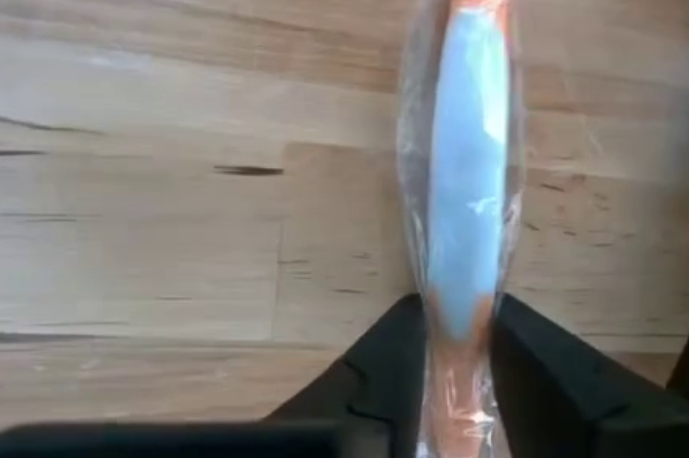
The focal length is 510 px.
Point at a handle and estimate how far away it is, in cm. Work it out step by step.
Location: (454, 332)
Opposite edges: (430, 212), (503, 216)
Apparent span = sqrt((503 - 430)^2 + (216 - 212)^2) = 73 px
True span ≈ 1.3 cm
Distance = focal length * true span / apparent span = 510 * 1.3 / 73 = 9.1 cm
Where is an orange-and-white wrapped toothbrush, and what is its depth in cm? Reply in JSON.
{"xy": [462, 147], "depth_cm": 8.5}
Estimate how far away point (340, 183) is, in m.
0.09
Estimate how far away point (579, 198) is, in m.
0.10
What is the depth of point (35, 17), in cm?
7.5
